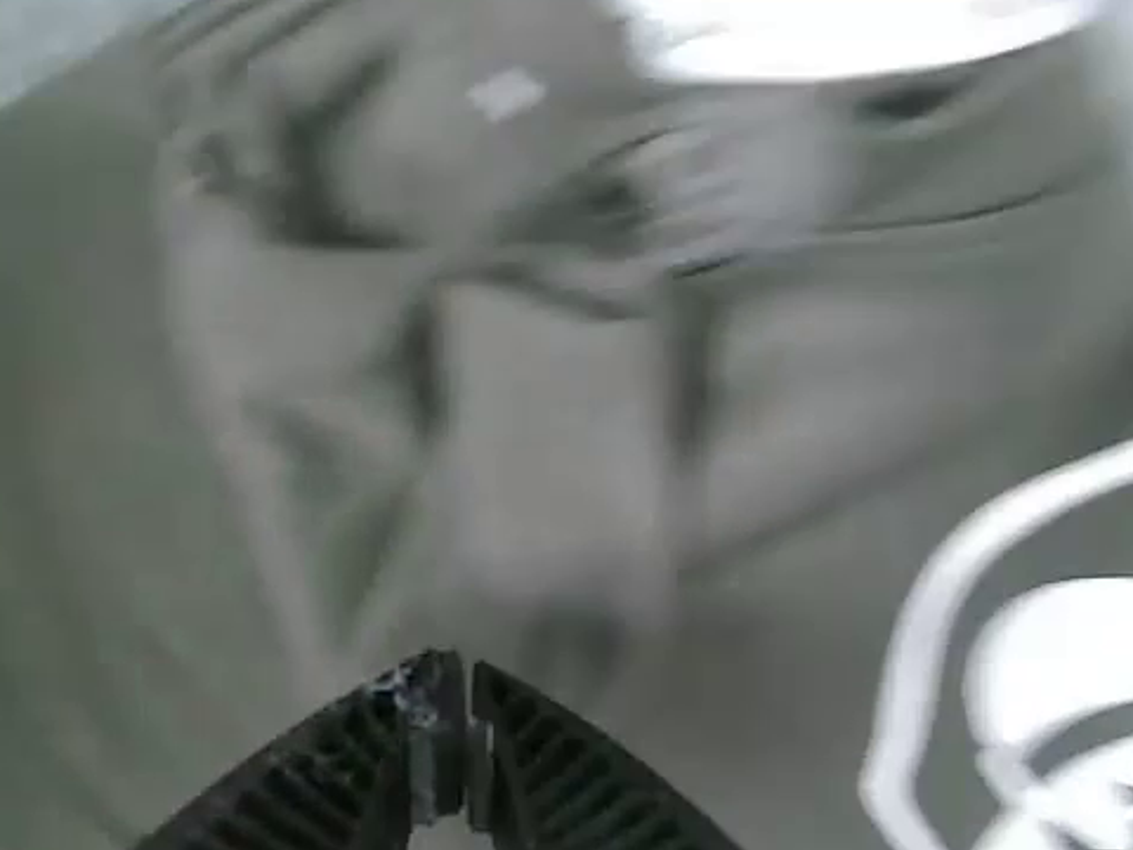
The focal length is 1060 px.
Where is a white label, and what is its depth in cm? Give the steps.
Location: (709, 27)
Endpoints: (630, 30), (1102, 4)
Size in the image = √((1102 − 630)² + (30 − 4)²) = 473 px
Actual size ≈ 6.3 cm
Depth = focal length × actual size ÷ size in the image = 1060 × 6.3 ÷ 473 = 14.1 cm
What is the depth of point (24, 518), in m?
0.149
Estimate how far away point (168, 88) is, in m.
0.132
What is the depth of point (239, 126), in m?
0.133
